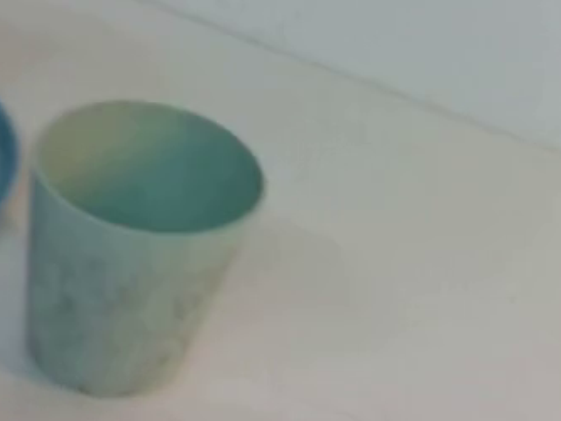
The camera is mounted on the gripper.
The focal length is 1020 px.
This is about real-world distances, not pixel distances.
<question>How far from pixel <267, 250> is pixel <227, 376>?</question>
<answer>0.084 m</answer>
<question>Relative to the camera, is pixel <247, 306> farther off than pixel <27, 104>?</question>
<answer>Nope</answer>
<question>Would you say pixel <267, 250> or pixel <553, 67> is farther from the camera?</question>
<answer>Pixel <553, 67></answer>
